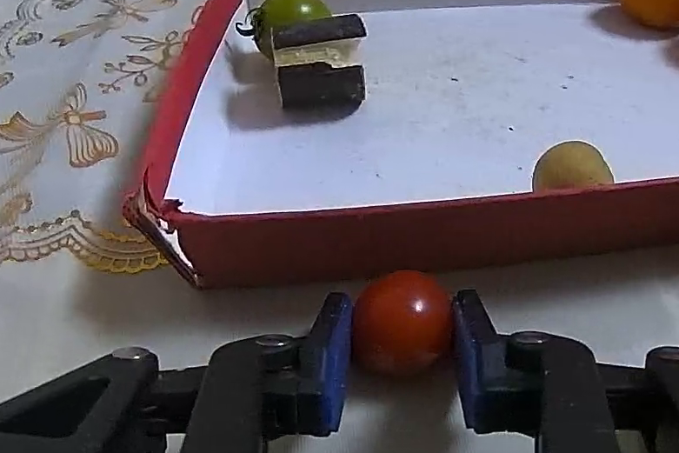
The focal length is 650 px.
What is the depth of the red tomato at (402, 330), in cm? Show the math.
Actual size ~ 2.5 cm
Edges: (402, 270), (402, 376)
Apparent size = 376 - 270 = 106 px
Depth = focal length * actual size / apparent size = 650 * 2.5 / 106 = 15.3 cm
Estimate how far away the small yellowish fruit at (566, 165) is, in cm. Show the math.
Actual size ~ 2.3 cm
Edges: (533, 169), (606, 161)
Apparent size = sqrt((606 - 533)**2 + (169 - 161)**2) = 73 px
Depth = focal length * actual size / apparent size = 650 * 2.3 / 73 = 20.5 cm
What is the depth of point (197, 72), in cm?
23.9
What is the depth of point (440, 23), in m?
0.32
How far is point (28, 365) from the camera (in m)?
0.16
